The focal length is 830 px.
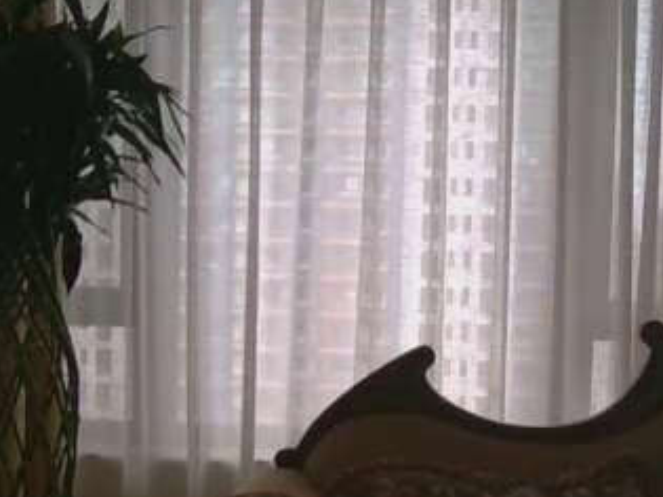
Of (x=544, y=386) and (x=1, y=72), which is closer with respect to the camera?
(x=1, y=72)

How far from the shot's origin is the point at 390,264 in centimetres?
252.7

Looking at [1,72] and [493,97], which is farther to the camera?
[493,97]

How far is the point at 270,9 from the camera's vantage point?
2604 mm

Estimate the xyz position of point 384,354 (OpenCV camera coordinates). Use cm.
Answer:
(16.0, 32.5, 250.1)

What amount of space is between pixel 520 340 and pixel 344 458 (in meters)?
0.851

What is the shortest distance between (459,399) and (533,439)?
603 mm

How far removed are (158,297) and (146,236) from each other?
191mm

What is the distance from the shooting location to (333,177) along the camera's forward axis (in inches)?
100.67

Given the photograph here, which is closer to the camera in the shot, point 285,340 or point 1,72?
point 1,72

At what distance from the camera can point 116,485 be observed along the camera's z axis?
8.487 ft

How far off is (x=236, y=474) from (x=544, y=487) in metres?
1.130

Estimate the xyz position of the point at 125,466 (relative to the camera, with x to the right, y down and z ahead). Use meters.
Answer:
(-0.644, 0.683, 2.579)

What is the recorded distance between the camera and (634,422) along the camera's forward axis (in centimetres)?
185.9

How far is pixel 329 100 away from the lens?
257.2 cm

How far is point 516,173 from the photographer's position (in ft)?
8.219

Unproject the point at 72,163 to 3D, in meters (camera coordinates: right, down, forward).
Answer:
(-0.568, -0.183, 1.896)

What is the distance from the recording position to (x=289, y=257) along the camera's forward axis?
255.7 centimetres

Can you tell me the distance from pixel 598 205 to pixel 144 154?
1318 millimetres

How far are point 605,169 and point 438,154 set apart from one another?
1.650ft

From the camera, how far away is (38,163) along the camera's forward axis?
1.848m
